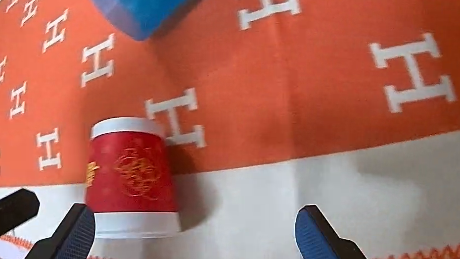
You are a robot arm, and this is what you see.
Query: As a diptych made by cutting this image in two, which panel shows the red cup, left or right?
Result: left
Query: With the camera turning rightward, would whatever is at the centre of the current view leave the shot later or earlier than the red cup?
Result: later
